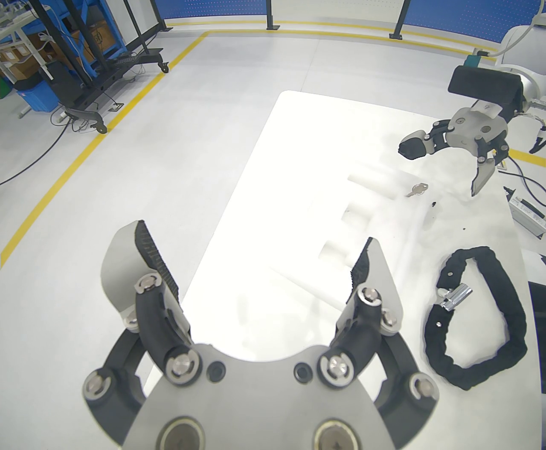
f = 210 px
State how much farther from the camera the point at (457, 411) is than the point at (276, 385). 19.4 centimetres
Tell me the distance between the camera and the point at (128, 291). 8.3 centimetres
What depth does the camera see the point at (397, 428) at? 5.2 centimetres
distance camera the point at (120, 84) 205.3 centimetres
What distance is the point at (238, 383) from the camera at? 5.4 centimetres
Estimate the camera's range to the point at (346, 207). 38.0 centimetres
